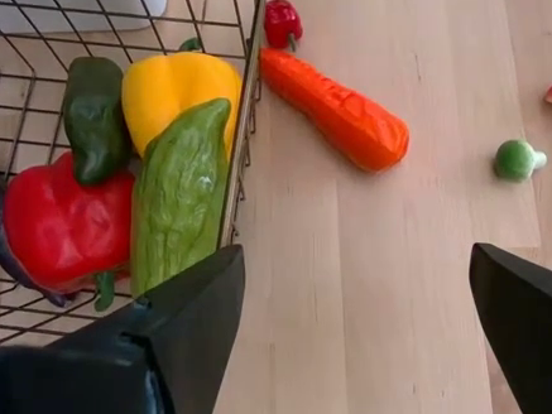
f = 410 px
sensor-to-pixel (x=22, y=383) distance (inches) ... 1.5
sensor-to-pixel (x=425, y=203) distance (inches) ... 11.1
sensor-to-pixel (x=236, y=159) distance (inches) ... 8.3
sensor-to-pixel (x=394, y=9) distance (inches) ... 12.5
